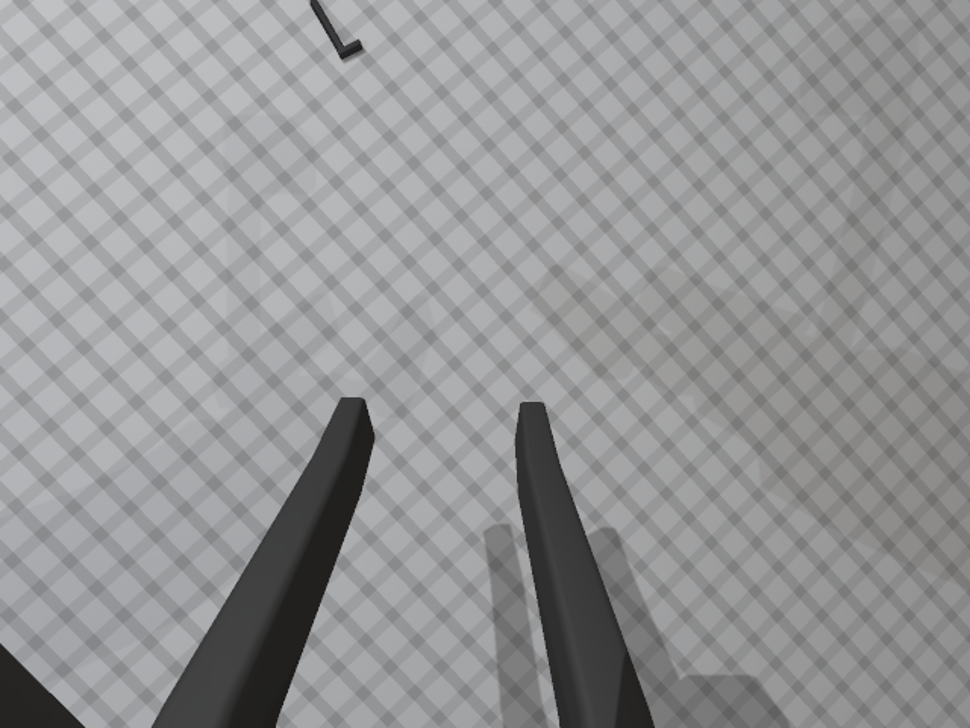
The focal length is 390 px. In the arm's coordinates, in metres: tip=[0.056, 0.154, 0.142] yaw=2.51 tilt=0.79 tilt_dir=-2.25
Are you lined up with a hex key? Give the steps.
Hex key: pixel (332, 34)
Going straight down, the gripper lands at: (450, 397)
Error right in the picture ≈ -0.075 m
Error up in the picture ≈ 0.211 m
Picture right, in the arm's axes = (cos(yaw), sin(yaw)) = (cos(2.51), sin(2.51)) = (-0.807, 0.590)
Picture up, in the arm's axes = (-sin(yaw), cos(yaw)) = (-0.590, -0.807)
Move = error right × picture right + error up × picture up = -0.075 × (-0.807, 0.590) + 0.211 × (-0.590, -0.807) = (-0.064, -0.215) m
Goal = tip + move = (0.056, 0.154) + (-0.064, -0.215) = (-0.008, -0.061) m
Distance to move = √((-0.064)² + (-0.215)²) = 0.224 m
Lined up (within 0.02 m)? 0.224 ≥ 0.02, so no
